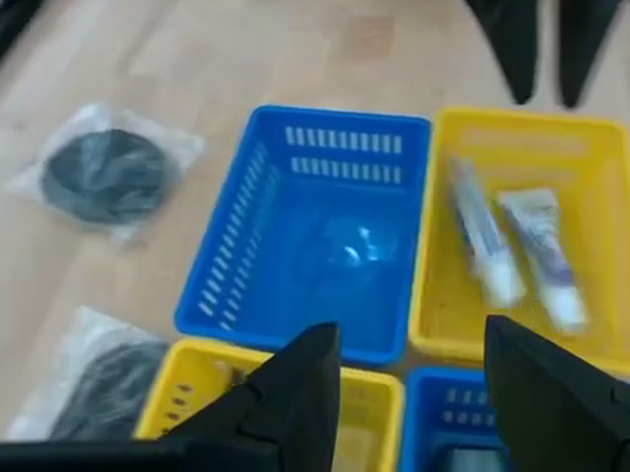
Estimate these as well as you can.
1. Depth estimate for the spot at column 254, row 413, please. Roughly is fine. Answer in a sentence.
The camera is 67 millimeters from the spot at column 254, row 413.
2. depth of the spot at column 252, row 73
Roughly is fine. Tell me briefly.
Somewhere near 428 millimeters.
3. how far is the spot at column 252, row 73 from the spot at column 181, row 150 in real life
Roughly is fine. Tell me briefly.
Roughly 92 millimeters.
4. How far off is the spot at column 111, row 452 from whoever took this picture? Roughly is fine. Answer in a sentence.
Its depth is about 37 millimeters.
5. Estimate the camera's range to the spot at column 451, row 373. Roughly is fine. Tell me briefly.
Roughly 219 millimeters.
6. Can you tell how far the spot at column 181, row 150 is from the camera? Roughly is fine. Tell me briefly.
Approximately 393 millimeters.
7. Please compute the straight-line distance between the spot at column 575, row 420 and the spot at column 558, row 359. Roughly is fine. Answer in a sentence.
I'd say 16 millimeters.
